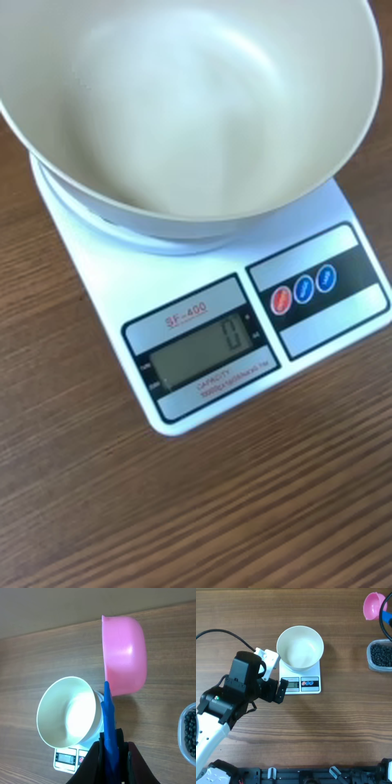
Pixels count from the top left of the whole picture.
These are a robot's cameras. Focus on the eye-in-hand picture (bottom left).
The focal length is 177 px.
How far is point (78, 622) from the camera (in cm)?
62.8
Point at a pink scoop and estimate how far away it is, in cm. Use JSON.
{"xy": [125, 655], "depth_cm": 11.7}
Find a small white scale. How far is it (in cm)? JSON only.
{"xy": [65, 758], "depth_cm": 46.1}
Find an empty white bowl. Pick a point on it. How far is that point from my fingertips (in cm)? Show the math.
Where the fingertips would meet: at (114, 750), depth ≈ 9.5 cm
Empty white bowl: at (68, 718), depth ≈ 47.4 cm
Ahead = object depth − fingertip depth = 47.4 − 9.5 = 37.9 cm
Right of the fingertips ≈ -12.4 cm
Down from the fingertips ≈ 5.5 cm
Total distance = √(ahead² + right² + down²) = √(37.9² + (-12.4)² + 5.5²) = 40.3 cm
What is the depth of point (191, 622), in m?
0.45
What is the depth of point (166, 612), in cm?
49.4
